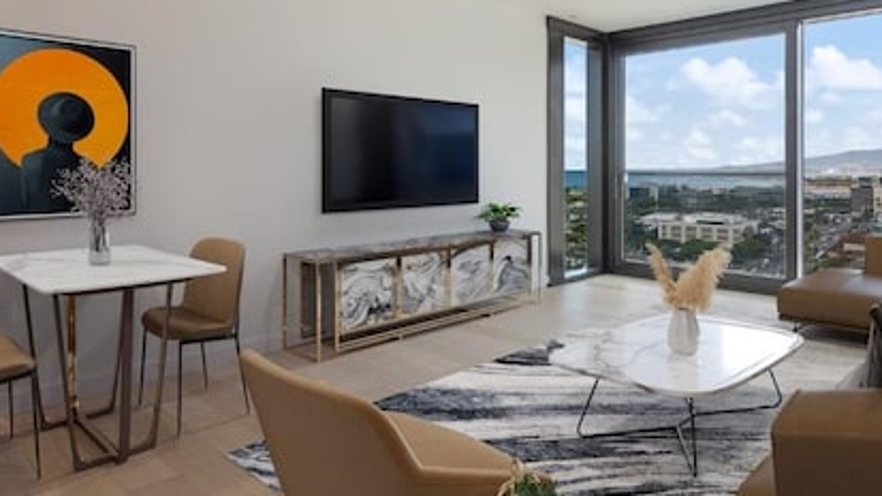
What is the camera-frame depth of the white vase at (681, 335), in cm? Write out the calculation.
Edge pixels: (683, 309), (681, 356)
Physical size parallel to the image plane: about 22.0 cm
Size in the image = sqrt((683 - 681)^2 + (356 - 309)^2) = 47 px
Focal length: about 640 px
Distance from the camera = focal length * physical size / size in the image = 640 * 22.0 / 47 = 299.6 cm
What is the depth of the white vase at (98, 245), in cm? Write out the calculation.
Edge pixels: (100, 218), (99, 265)
Physical size parallel to the image plane: about 21.8 cm
Size in the image = sqrt((100 - 99)^2 + (265 - 218)^2) = 47 px
Distance from the camera = focal length * physical size / size in the image = 640 * 21.8 / 47 = 296.9 cm
